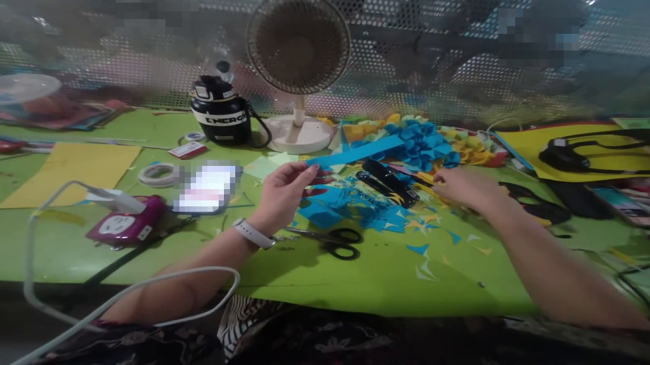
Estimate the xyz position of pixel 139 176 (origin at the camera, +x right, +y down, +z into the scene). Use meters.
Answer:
(-0.355, -0.014, 0.391)

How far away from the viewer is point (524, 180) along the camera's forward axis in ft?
1.70

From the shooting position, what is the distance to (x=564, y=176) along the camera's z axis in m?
0.52

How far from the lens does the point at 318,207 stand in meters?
0.38

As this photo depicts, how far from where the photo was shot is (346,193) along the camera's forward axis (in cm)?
42.4

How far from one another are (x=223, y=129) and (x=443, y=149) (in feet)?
1.69

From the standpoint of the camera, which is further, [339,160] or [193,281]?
[339,160]

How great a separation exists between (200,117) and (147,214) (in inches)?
11.02

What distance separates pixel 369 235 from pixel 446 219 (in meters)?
0.17

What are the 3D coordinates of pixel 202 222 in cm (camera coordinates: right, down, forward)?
(-20.5, 9.1, 33.7)

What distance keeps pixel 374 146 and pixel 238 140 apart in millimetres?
330

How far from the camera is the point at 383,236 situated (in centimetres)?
35.0

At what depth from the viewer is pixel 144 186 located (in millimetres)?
392

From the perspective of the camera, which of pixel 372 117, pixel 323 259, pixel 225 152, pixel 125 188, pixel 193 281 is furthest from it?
pixel 372 117

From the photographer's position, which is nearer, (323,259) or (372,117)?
(323,259)

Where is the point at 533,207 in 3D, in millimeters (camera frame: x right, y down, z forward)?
(436, 71, 437)

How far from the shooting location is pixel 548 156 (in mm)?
551

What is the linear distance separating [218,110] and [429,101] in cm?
69.0

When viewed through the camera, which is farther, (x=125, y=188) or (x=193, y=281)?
(x=125, y=188)

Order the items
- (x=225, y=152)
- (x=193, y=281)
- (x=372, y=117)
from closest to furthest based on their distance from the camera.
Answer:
(x=193, y=281) < (x=225, y=152) < (x=372, y=117)

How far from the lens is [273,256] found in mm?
300

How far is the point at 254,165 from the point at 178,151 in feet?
0.59

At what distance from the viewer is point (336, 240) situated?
0.33m
